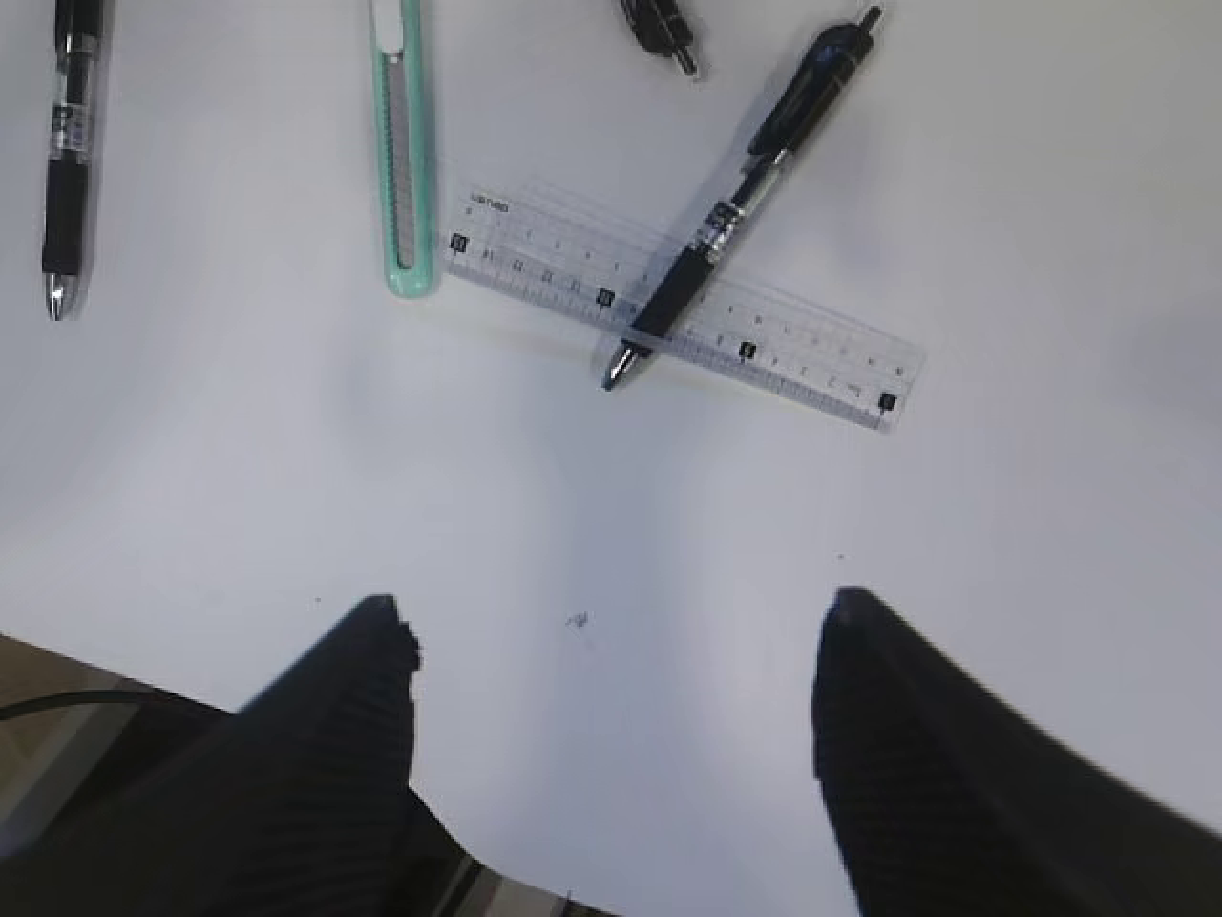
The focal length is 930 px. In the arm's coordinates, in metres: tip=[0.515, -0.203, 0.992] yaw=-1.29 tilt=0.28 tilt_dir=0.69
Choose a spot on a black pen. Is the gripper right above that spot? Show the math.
Black pen: at (842, 46)
Going straight down, the gripper lands at: (661, 396)
Gap right in the image ≈ 0.056 m
Gap up in the image ≈ 0.111 m
Image right, in the arm's axes = (cos(yaw), sin(yaw)) = (cos(-1.29), sin(-1.29)) = (0.277, -0.961)
Image up, in the arm's axes = (-sin(yaw), cos(yaw)) = (0.961, 0.277)
Move = gap right * image right + gap up * image up = 0.056 * (0.277, -0.961) + 0.111 * (0.961, 0.277) = (0.122, -0.023) m
New position = tip + move = (0.515, -0.203) + (0.122, -0.023) = (0.637, -0.226) m
Length of the move = sqrt(0.122^2 + (-0.023)^2) = 0.124 m
Lined up (within 0.02 m)? 0.124 >= 0.02, so no
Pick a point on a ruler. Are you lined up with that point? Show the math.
Ruler: at (541, 249)
Going straight down, the gripper lands at: (661, 396)
Gap right in the image ≈ -0.039 m
Gap up in the image ≈ 0.049 m
Image right, in the arm's axes = (cos(yaw), sin(yaw)) = (cos(-1.29), sin(-1.29)) = (0.277, -0.961)
Image up, in the arm's axes = (-sin(yaw), cos(yaw)) = (0.961, 0.277)
Move = gap right * image right + gap up * image up = -0.039 * (0.277, -0.961) + 0.049 * (0.961, 0.277) = (0.036, 0.051) m
New position = tip + move = (0.515, -0.203) + (0.036, 0.051) = (0.551, -0.152) m
Length of the move = sqrt(0.036^2 + 0.051^2) = 0.062 m
Lined up (within 0.02 m)? 0.062 >= 0.02, so no
